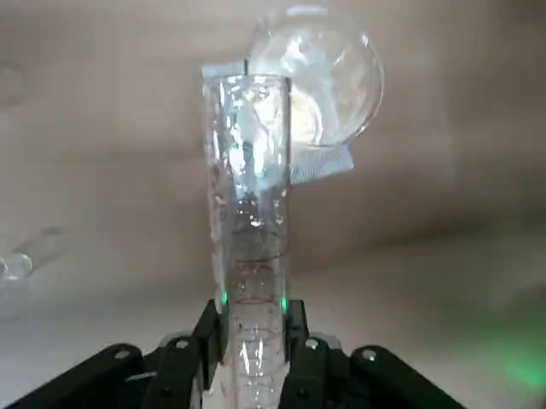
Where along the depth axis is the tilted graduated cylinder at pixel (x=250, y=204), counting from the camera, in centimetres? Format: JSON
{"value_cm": 11.4}
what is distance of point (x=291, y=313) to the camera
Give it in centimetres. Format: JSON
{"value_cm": 13.1}
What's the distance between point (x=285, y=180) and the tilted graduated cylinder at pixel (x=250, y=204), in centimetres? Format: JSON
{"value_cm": 1.5}
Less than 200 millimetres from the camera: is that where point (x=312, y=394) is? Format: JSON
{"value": true}
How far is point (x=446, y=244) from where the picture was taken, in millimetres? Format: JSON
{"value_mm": 503}
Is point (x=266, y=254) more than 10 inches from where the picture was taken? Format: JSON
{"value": false}
